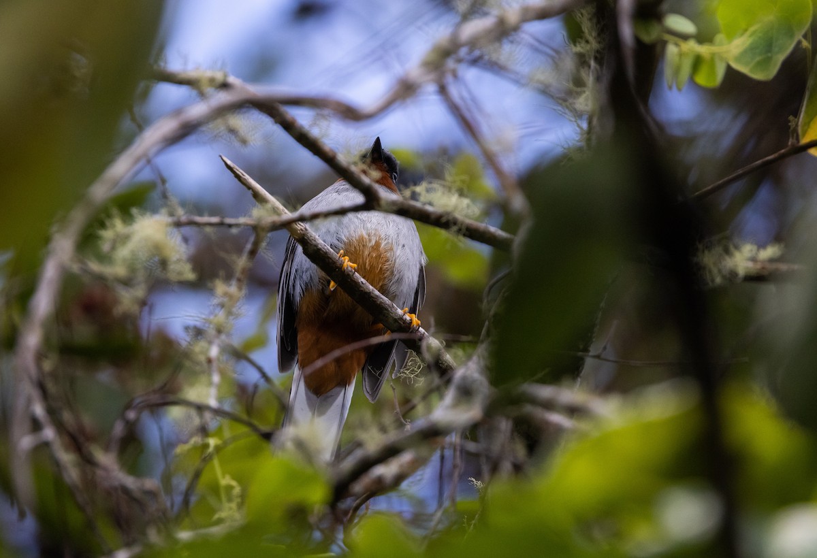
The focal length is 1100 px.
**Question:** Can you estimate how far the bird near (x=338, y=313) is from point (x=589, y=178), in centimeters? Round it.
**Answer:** That's roughly 38 cm.

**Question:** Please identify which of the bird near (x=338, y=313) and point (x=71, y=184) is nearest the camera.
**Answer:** Point (x=71, y=184) is closer to the camera.

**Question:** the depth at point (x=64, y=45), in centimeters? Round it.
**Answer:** Point (x=64, y=45) sits about 25 cm away.

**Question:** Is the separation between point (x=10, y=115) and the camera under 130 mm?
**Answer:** No.

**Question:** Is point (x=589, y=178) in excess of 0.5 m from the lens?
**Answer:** No.

